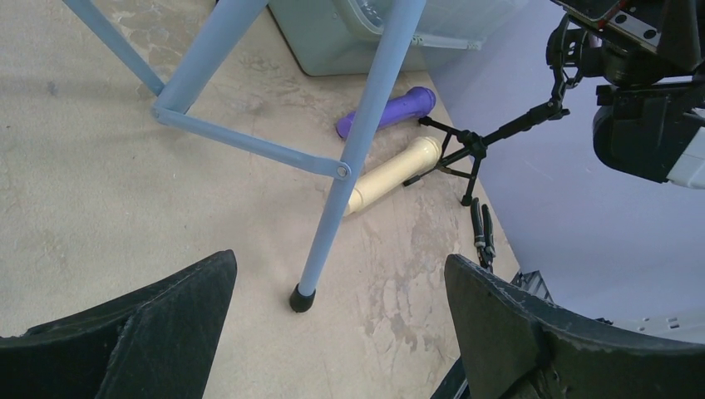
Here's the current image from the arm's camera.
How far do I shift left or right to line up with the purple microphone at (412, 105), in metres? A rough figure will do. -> right: 0.09 m
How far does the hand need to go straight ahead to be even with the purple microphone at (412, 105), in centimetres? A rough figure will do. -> 38 cm
